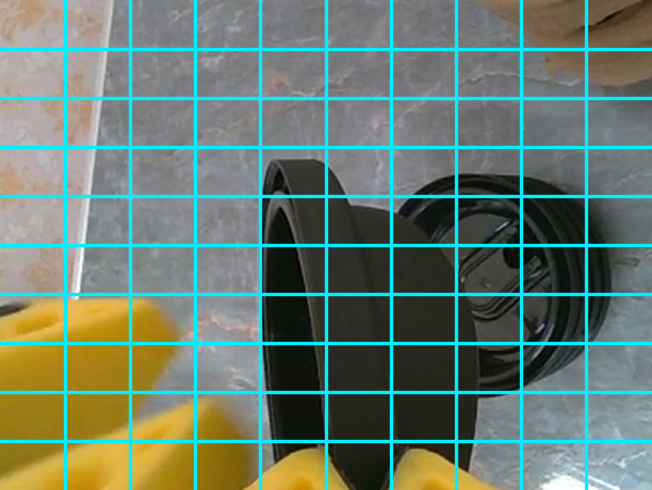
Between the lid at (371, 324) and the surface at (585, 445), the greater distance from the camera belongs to the surface at (585, 445).
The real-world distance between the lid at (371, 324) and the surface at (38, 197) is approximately 55.8 centimeters.
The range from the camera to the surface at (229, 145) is 44.3 centimeters.
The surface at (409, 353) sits 11.3 centimeters from the camera.
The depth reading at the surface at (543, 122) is 31.3 centimeters.
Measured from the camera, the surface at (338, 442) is 8.8 centimeters away.
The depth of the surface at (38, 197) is 59.4 centimeters.
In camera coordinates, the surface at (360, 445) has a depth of 8.8 centimeters.
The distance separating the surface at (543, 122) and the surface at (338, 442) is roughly 25.9 centimeters.
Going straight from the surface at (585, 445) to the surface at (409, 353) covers 22.7 centimeters.
